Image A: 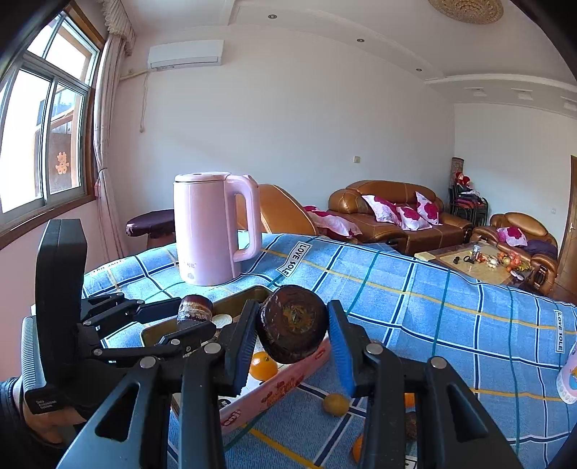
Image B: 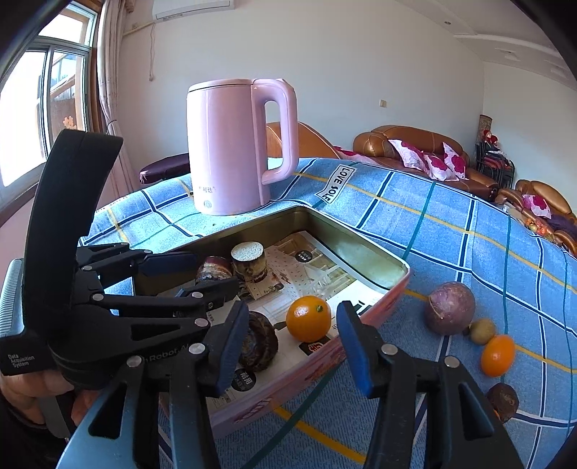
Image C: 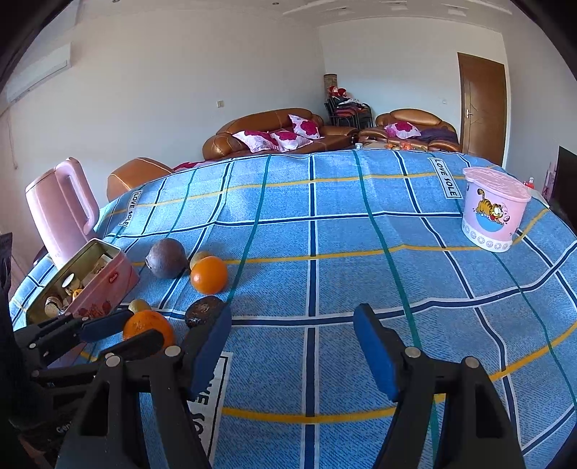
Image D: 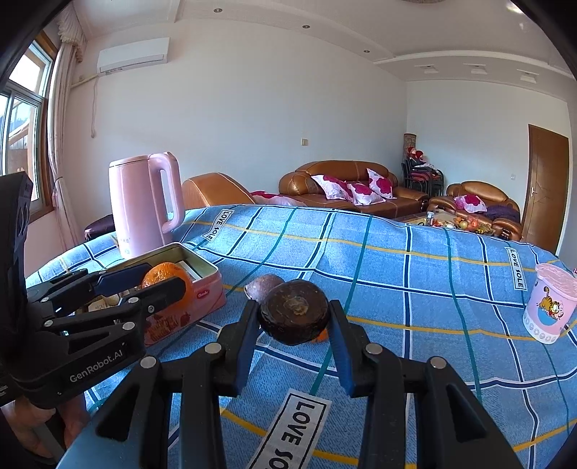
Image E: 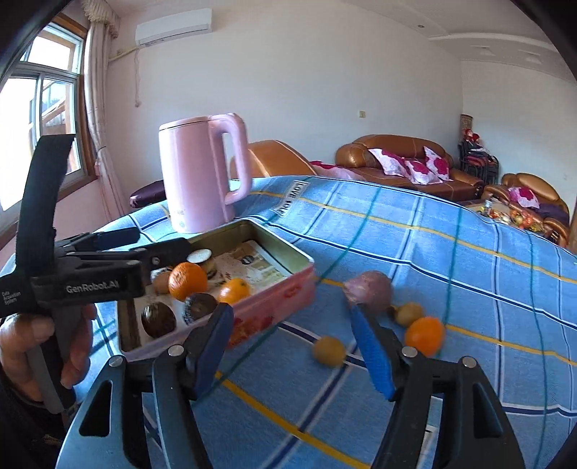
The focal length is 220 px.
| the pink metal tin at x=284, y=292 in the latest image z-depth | 0.20 m |
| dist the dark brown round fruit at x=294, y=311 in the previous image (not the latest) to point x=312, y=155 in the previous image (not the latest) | 2.94 m |
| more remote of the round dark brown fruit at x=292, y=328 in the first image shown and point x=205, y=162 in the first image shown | point x=205, y=162 in the first image shown |
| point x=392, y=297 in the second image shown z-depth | 0.15 m |
